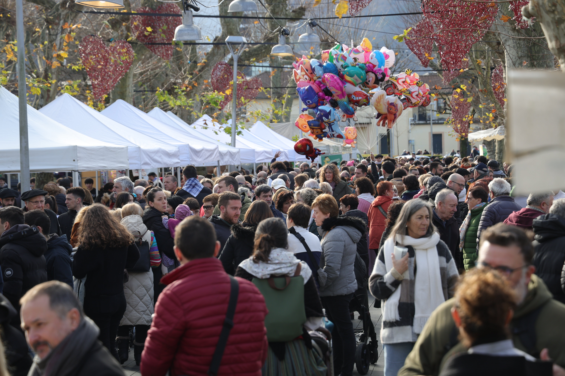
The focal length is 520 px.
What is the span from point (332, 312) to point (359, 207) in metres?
3.08

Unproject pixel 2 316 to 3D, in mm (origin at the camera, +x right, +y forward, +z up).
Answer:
(-1528, 2838, -701)

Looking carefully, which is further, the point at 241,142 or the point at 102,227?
the point at 241,142

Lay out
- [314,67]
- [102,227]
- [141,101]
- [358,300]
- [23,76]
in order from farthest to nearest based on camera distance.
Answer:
[141,101]
[314,67]
[23,76]
[358,300]
[102,227]

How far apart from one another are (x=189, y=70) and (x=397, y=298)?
1946 centimetres

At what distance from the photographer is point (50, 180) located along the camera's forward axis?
538 inches

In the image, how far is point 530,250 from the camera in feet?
7.63

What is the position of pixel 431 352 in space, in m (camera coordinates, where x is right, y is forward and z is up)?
(0.64, 2.24, -0.71)

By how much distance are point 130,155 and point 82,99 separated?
16644 millimetres

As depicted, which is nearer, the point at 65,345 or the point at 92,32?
the point at 65,345

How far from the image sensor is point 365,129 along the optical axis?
14.9 m

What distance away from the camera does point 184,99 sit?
1911 cm

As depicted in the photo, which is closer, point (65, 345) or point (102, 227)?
point (65, 345)

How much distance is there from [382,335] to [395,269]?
50 centimetres

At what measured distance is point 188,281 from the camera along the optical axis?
260 centimetres

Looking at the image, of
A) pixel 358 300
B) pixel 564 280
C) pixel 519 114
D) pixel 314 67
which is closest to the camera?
pixel 519 114

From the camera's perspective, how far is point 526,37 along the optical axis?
6090 millimetres

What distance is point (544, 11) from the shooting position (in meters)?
3.46

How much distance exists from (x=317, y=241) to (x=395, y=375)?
1415 millimetres

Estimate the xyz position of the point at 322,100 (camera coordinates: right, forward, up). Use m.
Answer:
(0.79, 10.26, 1.73)

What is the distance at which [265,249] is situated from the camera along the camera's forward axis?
3412 mm

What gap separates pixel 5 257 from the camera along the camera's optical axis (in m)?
4.25

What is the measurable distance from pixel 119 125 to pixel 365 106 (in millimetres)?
6058
